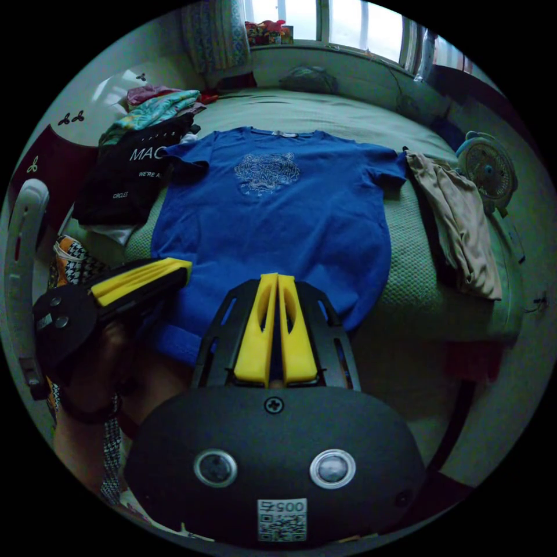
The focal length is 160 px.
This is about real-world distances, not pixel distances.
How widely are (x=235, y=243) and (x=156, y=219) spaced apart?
24.3cm

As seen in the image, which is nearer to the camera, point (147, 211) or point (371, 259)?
point (371, 259)

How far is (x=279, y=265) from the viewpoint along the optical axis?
0.264 meters

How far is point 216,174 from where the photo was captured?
0.325 m

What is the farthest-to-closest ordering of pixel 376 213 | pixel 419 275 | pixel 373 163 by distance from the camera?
pixel 373 163
pixel 376 213
pixel 419 275

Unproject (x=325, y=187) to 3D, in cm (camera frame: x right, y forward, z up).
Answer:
(9.3, 29.7, 19.8)

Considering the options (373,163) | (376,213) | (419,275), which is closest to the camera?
(419,275)

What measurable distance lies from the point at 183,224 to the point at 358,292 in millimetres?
366

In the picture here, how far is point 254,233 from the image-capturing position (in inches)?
10.94

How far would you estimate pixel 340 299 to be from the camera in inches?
9.55

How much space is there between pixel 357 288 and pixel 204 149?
52.9 cm

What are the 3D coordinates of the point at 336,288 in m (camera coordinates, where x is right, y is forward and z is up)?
(0.089, 0.251, -0.009)

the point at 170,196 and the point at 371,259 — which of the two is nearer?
the point at 371,259

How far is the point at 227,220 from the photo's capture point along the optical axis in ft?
0.947

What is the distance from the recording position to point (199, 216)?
0.977ft

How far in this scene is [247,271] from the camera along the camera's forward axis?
0.859 feet

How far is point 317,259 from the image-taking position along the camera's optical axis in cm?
26.3

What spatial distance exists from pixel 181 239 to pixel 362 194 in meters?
0.390

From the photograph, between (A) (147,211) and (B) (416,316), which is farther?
(A) (147,211)

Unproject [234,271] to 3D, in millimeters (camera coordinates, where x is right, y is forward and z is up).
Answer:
(-76, 262, 18)

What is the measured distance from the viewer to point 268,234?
0.276m

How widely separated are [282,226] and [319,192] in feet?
0.372

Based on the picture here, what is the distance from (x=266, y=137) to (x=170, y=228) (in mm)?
382
